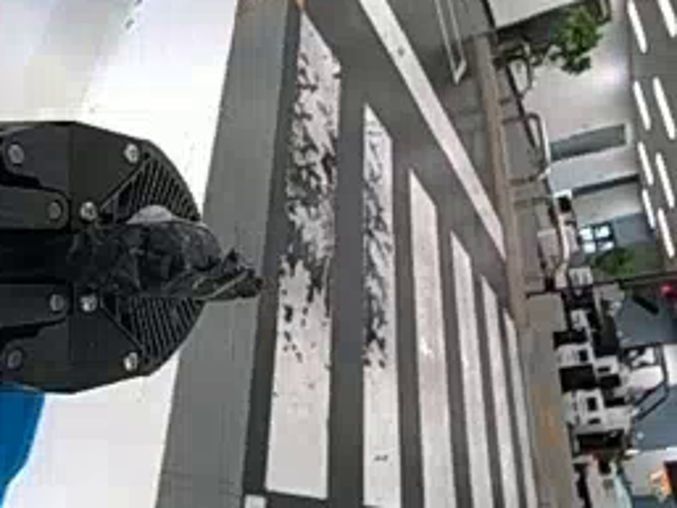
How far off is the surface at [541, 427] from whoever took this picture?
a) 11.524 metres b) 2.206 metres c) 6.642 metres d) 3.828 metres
c) 6.642 metres

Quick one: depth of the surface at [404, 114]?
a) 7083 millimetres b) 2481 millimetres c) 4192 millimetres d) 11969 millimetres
c) 4192 millimetres

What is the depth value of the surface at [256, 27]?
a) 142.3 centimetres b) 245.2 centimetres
b) 245.2 centimetres

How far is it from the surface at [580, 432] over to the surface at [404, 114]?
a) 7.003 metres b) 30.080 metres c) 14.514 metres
a) 7.003 metres

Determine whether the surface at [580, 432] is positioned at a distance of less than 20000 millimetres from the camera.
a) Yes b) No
a) Yes

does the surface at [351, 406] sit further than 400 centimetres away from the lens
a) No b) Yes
a) No

